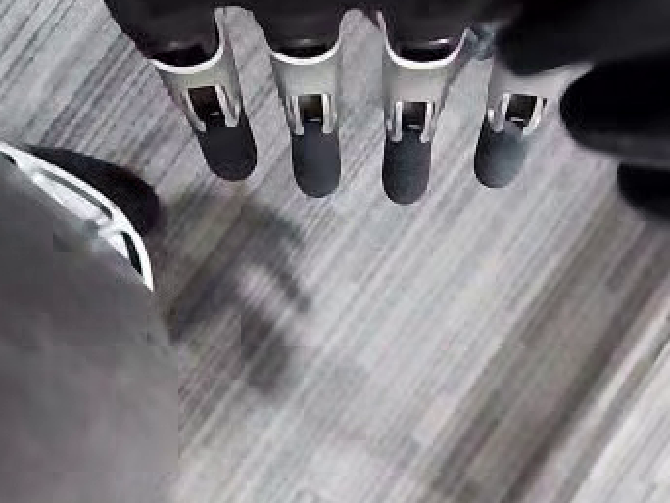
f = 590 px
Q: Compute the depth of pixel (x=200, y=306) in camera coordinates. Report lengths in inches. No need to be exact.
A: 23 inches
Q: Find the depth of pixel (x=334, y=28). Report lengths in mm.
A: 128 millimeters
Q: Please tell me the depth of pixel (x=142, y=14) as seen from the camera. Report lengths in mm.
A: 97 millimeters
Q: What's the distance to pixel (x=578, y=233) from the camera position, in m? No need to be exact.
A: 0.71 meters
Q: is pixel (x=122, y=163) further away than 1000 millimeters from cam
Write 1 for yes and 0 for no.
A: 0
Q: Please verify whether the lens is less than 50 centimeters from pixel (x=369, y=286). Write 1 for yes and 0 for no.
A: 0
